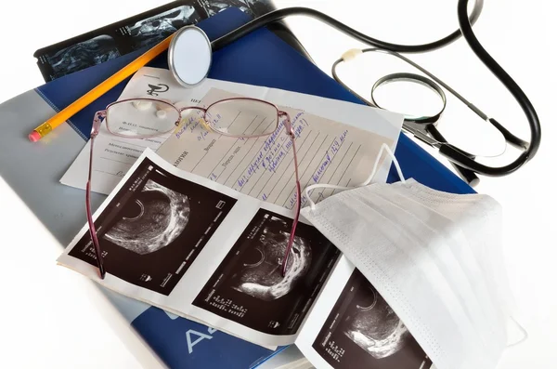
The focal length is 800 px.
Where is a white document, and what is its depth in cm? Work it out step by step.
Pixel: (169, 89)
Edge pixels: (85, 145), (397, 114)
Apparent size = sqrt((397 - 85)^2 + (145 - 114)^2) = 314 px
Real size ≈ 21.7 cm
Depth = focal length * real size / apparent size = 800 * 21.7 / 314 = 55.3 cm
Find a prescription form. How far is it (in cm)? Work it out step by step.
Pixel: (250, 159)
Edge pixels: (88, 142), (395, 142)
Apparent size = 395 - 88 = 307 px
Real size ≈ 20.5 cm
Depth = focal length * real size / apparent size = 800 * 20.5 / 307 = 53.4 cm
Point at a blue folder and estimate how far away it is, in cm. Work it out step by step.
Pixel: (260, 72)
Edge pixels: (41, 86), (472, 191)
Apparent size = sqrt((472 - 41)^2 + (191 - 86)^2) = 444 px
Real size ≈ 32.6 cm
Depth = focal length * real size / apparent size = 800 * 32.6 / 444 = 58.7 cm
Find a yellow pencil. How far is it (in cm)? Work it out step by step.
Pixel: (97, 90)
Edge pixels: (29, 138), (172, 36)
Apparent size = sqrt((172 - 29)^2 + (138 - 36)^2) = 176 px
Real size ≈ 12.3 cm
Depth = focal length * real size / apparent size = 800 * 12.3 / 176 = 55.9 cm
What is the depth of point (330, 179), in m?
0.521
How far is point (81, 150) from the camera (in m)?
0.540
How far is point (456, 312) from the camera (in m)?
0.469
